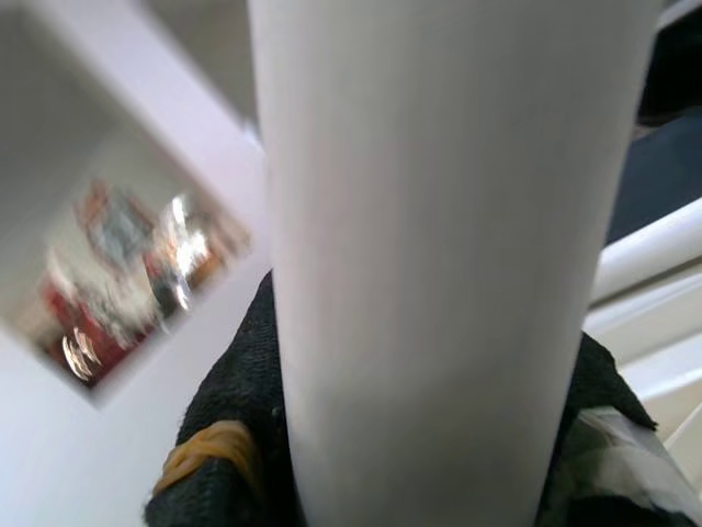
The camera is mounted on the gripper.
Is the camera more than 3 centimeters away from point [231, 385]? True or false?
True

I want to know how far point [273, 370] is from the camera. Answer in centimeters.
6.3 centimeters

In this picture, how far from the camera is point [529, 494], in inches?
2.4 inches

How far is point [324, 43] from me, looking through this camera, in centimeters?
4.9 centimeters

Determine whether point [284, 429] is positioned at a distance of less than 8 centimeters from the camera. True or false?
True

